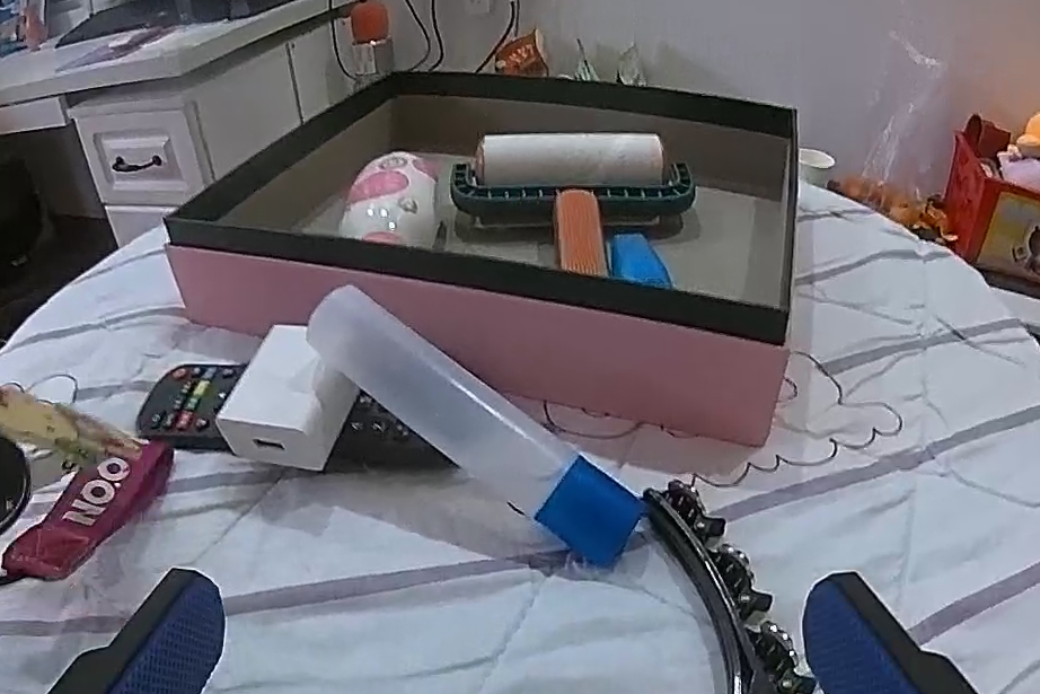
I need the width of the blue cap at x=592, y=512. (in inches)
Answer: It's about 1.1 in across.
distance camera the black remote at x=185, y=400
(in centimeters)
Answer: Close to 27.0 cm.
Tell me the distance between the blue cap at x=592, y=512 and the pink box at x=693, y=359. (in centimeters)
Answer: Somewhere around 6.7 cm.
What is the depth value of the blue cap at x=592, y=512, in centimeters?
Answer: I'd estimate 20.4 cm.
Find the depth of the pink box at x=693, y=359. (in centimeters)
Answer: That's 23.4 cm.
